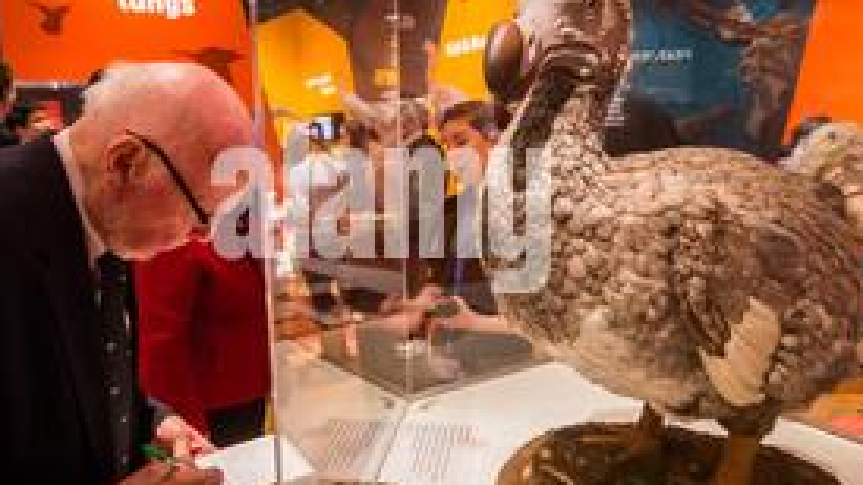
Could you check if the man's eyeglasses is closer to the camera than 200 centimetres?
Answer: yes
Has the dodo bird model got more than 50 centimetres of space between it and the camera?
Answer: yes
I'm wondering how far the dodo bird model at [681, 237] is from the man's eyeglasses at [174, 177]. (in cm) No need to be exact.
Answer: about 66 centimetres
